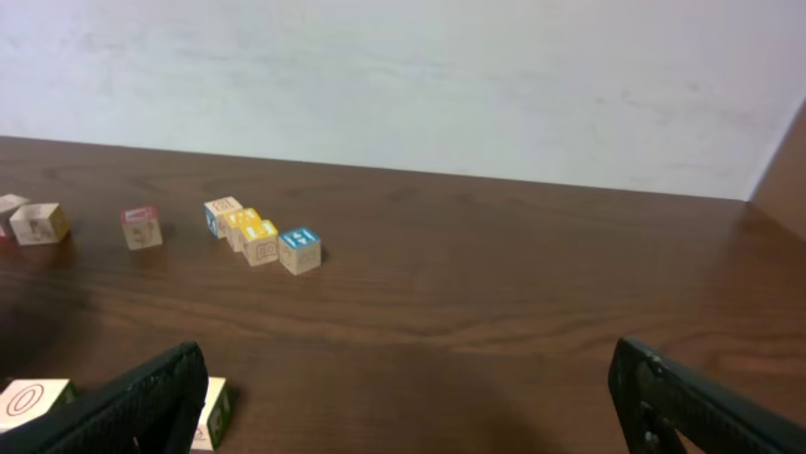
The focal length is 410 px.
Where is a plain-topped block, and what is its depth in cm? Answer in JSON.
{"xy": [40, 226], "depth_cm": 38.0}
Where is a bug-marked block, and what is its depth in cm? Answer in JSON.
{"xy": [300, 244], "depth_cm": 37.7}
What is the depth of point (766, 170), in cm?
61.1
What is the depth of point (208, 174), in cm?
54.8
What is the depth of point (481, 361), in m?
0.316
